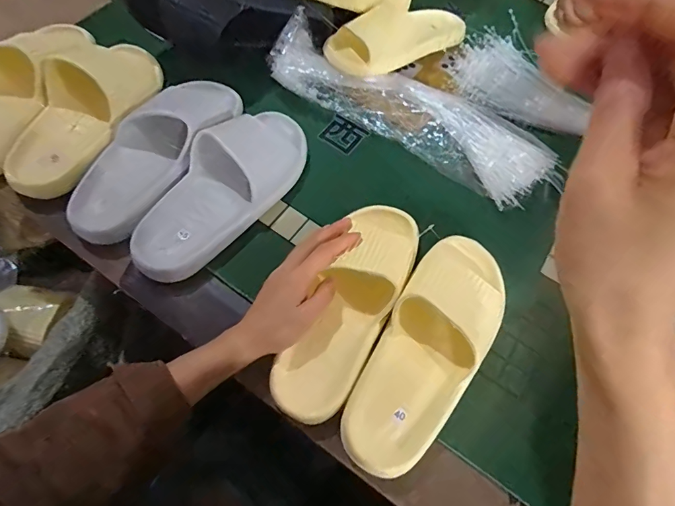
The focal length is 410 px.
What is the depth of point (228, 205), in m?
0.44
